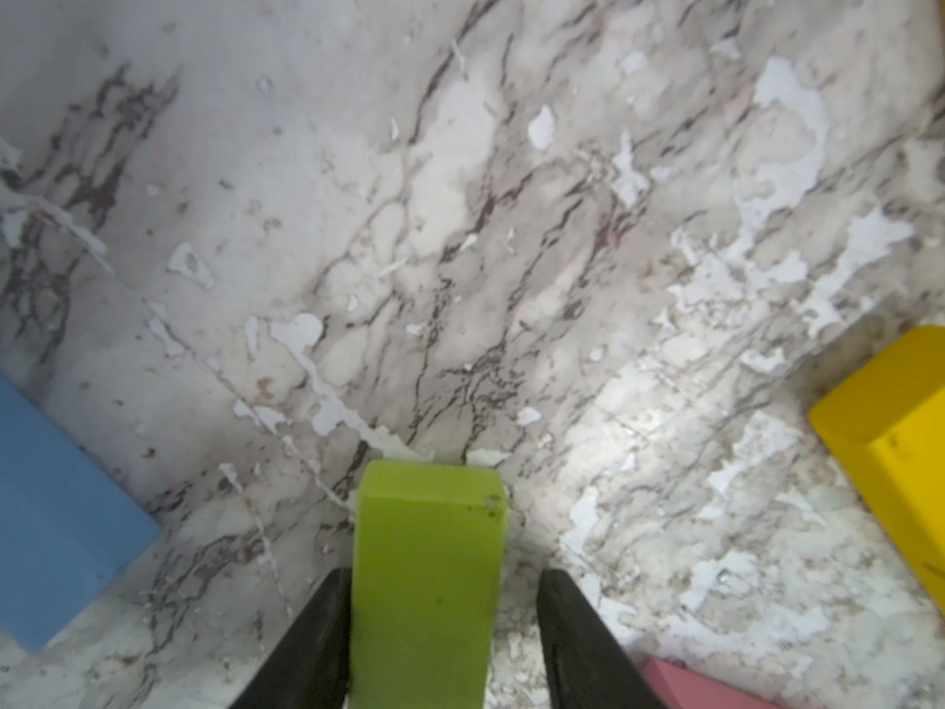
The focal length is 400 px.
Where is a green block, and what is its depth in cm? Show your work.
Location: (432, 511)
Edges: (352, 583), (497, 593)
Span in the image = sqrt((497 - 352)**2 + (593 - 583)**2) = 145 px
Actual span ~ 2.9 cm
Distance from the camera = focal length * actual span / span in the image = 400 * 2.9 / 145 = 8.0 cm
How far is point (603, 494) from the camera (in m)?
0.097
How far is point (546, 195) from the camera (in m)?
0.084
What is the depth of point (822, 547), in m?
0.101
